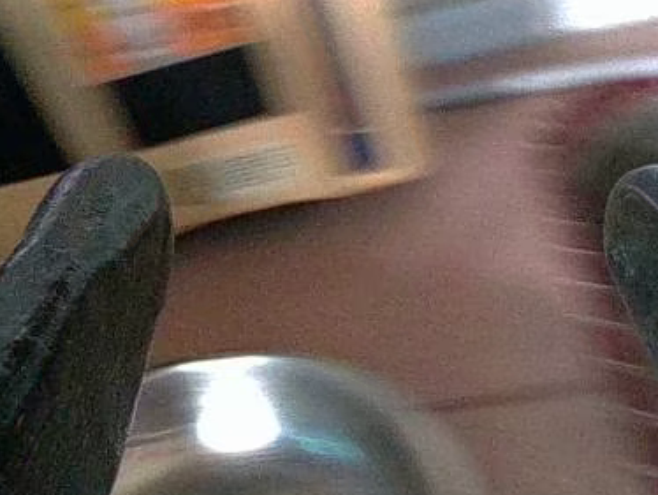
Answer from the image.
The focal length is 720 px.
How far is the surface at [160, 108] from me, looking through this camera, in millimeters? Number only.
280
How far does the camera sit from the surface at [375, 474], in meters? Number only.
0.207
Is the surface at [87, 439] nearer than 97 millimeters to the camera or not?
Yes
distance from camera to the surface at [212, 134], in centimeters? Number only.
28.7
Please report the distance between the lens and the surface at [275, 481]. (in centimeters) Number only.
22.1
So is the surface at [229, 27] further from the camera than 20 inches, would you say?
No
